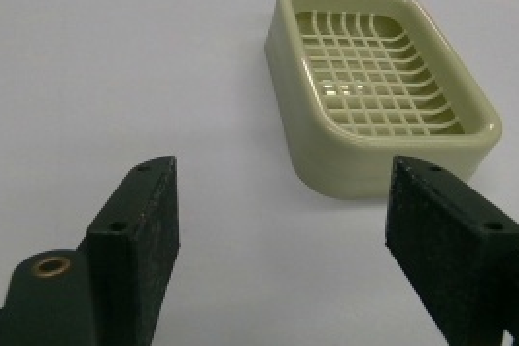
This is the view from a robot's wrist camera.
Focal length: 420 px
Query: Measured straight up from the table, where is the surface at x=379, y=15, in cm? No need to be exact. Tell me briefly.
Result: Its height is 2 centimeters.
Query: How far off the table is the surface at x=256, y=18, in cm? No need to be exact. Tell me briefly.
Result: Its height is 0 centimeters.
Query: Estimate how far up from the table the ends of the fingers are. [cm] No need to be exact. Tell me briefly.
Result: The tips are 5 centimeters up.
